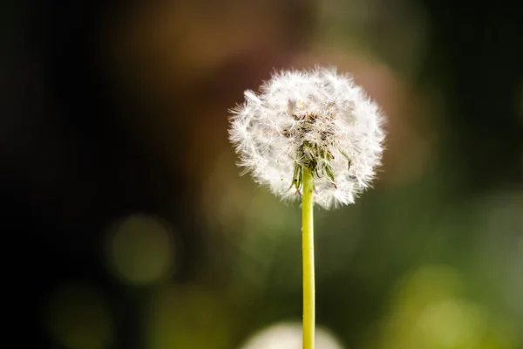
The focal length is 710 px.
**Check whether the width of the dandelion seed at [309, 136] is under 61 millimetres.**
Yes

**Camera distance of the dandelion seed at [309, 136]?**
188 millimetres

